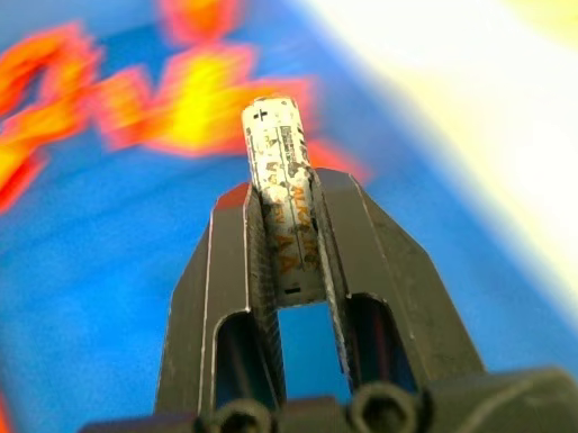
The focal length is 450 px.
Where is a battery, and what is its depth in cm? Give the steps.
Position in the image: (281, 170)
Edges: (269, 98), (303, 303)
Apparent size = sqrt((303 - 269)^2 + (303 - 98)^2) = 208 px
Physical size ≈ 4.8 cm
Distance from the camera = focal length * physical size / apparent size = 450 * 4.8 / 208 = 10.4 cm
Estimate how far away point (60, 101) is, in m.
0.212
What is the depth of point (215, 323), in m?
0.061
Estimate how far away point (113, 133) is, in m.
0.207
